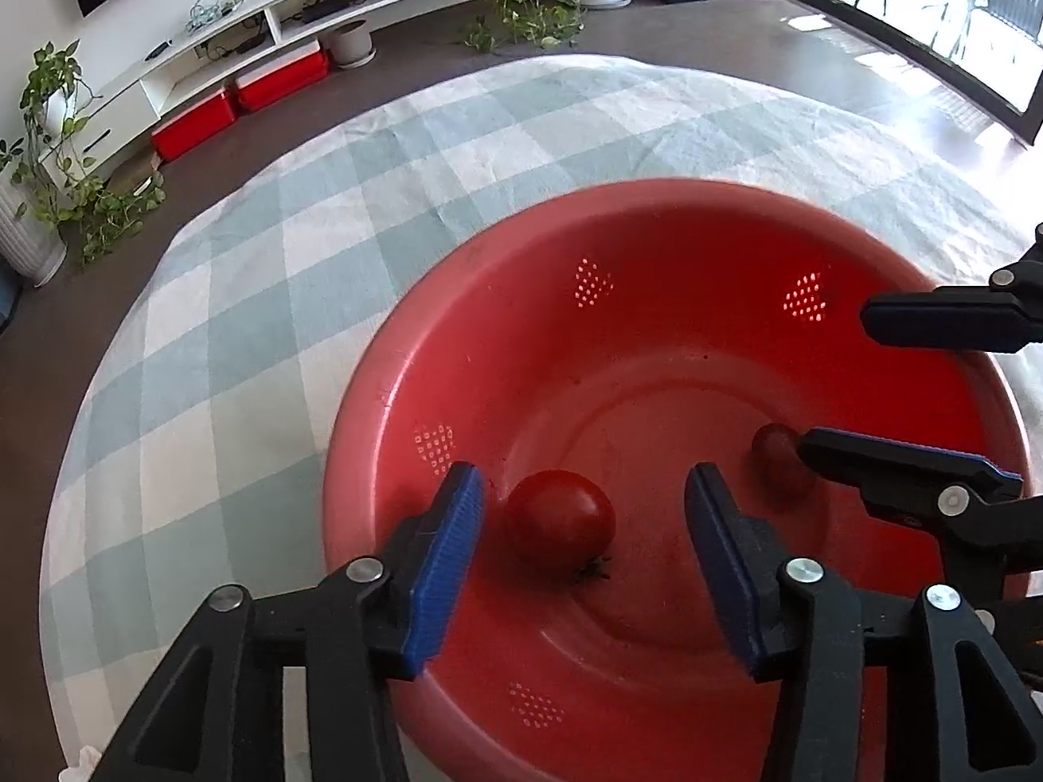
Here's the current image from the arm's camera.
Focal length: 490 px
**To close the gap between the round red tomato located at (560, 519) and the small dark red fruit located at (775, 454) by moving only the small dark red fruit located at (775, 454), which way should the arm slide it in the image, right or left?**
Left.

**Which way does the small dark red fruit located at (775, 454) travel if it's shoved outward, away from the photo's middle, right or left?**
Right.

